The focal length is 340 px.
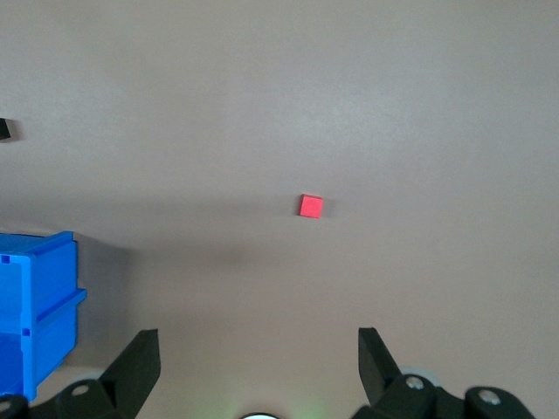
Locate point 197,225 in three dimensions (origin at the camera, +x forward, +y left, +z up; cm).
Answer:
(64.5, 16.0, -2.8)

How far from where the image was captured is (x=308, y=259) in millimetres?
653

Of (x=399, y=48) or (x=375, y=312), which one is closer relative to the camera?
(x=399, y=48)

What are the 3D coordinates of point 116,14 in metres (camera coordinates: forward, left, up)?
(0.586, 0.289, 0.345)

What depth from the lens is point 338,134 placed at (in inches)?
24.13

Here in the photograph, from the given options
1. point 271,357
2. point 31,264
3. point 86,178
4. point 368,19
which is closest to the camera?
point 31,264

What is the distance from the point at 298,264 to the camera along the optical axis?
2.148 ft

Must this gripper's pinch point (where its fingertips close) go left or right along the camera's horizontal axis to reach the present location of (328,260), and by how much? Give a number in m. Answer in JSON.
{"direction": "right", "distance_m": 0.102}

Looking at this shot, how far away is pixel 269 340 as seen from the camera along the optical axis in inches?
26.82

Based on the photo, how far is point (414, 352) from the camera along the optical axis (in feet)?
2.229

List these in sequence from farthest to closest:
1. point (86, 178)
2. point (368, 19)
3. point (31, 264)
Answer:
point (86, 178) > point (368, 19) > point (31, 264)

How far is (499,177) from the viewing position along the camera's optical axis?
24.40 inches

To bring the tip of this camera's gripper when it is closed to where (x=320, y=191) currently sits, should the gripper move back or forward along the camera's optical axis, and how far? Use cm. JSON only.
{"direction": "forward", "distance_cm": 46.7}

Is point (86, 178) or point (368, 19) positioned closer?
point (368, 19)

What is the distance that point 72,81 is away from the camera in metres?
0.606

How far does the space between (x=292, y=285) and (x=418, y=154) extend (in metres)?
0.342

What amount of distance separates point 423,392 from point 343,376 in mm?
664

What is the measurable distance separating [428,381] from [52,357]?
71.1 cm

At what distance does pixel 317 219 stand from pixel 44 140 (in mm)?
532

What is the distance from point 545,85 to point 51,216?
37.11 inches

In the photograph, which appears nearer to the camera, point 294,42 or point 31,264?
point 31,264

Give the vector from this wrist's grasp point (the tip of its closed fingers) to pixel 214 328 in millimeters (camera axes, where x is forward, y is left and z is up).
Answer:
(515, 125, -178)

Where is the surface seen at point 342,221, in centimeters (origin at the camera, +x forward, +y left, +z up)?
(63.9, -11.5, -2.0)

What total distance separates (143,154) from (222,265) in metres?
0.255

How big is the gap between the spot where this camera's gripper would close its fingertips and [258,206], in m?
0.480

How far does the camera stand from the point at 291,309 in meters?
0.670

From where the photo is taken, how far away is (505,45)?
583 mm
